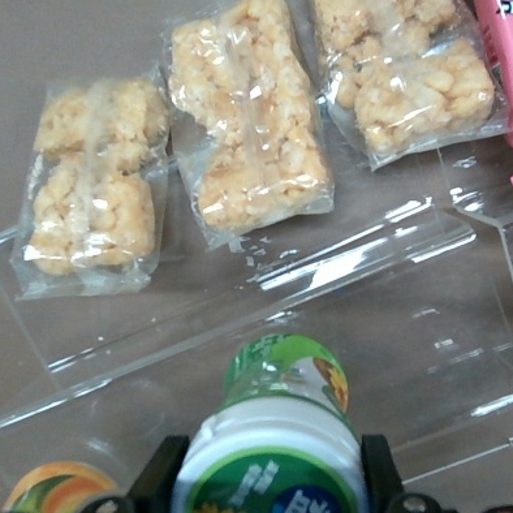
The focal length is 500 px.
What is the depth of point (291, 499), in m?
0.124
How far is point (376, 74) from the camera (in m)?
0.227
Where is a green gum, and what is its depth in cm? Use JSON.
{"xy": [268, 488], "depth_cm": 12.4}
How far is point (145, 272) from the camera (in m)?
0.236
